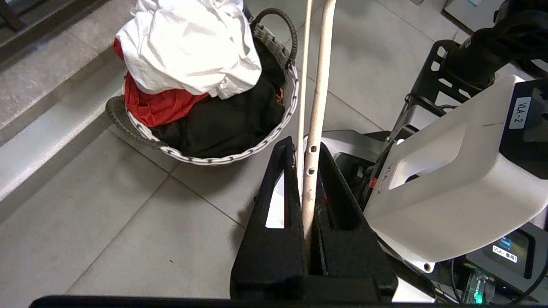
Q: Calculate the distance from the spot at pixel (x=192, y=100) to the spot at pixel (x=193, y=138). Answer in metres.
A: 0.08 metres.
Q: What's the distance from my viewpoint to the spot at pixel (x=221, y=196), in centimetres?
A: 85 centimetres.
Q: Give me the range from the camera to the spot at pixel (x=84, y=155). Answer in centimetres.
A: 80 centimetres.
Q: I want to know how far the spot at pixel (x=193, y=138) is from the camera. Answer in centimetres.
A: 54 centimetres.
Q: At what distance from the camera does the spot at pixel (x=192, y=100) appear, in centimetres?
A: 56 centimetres.
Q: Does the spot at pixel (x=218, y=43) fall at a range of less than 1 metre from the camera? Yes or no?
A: Yes.
